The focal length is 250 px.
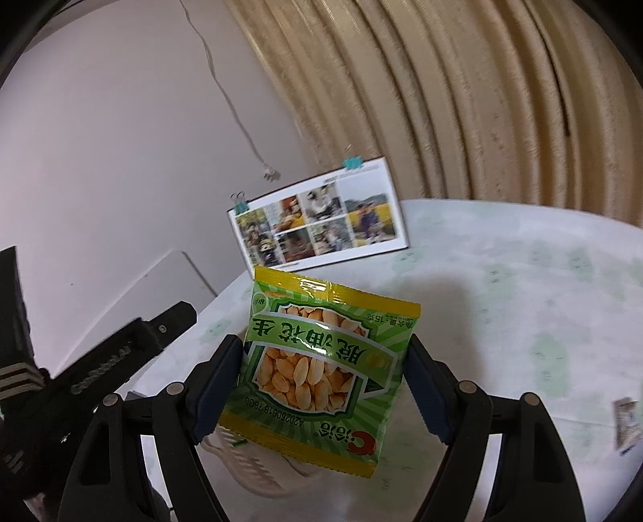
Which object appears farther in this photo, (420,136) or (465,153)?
(420,136)

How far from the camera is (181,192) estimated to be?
0.759 meters

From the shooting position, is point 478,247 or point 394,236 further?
point 394,236

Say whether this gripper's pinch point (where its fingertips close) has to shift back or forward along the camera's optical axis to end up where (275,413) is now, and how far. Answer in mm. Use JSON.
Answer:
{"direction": "back", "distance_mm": 35}

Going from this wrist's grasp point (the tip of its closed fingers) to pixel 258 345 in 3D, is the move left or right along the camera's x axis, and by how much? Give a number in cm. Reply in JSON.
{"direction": "left", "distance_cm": 3.0}

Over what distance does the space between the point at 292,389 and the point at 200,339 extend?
0.350 m

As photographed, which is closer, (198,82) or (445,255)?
(445,255)

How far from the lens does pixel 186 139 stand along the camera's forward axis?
0.722 m

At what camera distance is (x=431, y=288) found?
281mm

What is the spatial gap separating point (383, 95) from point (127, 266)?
103.7cm

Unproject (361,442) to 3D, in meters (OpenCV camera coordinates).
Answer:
(0.018, 0.073, 0.087)

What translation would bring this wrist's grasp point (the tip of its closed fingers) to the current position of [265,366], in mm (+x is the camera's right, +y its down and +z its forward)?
(-26, 6, -26)

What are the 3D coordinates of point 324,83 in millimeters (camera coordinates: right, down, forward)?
(19, -750, 769)

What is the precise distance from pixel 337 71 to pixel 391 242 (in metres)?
0.696

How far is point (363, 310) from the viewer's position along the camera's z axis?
0.110 m

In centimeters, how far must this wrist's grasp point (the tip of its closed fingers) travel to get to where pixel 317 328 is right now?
2.4

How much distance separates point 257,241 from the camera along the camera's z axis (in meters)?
0.432

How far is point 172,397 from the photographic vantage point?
63 mm

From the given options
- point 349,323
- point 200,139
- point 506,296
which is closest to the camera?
point 349,323

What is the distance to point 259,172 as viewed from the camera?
0.949m

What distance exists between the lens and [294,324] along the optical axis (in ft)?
0.365

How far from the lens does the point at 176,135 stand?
691 mm

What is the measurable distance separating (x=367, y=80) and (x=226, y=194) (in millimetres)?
666

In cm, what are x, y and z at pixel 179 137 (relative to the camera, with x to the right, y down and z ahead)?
(-52.0, -50.0, 70.0)

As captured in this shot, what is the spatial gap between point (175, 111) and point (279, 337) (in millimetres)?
990

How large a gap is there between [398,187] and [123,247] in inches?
40.31

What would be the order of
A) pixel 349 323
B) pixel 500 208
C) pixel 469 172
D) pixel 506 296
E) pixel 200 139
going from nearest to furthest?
1. pixel 349 323
2. pixel 506 296
3. pixel 500 208
4. pixel 469 172
5. pixel 200 139
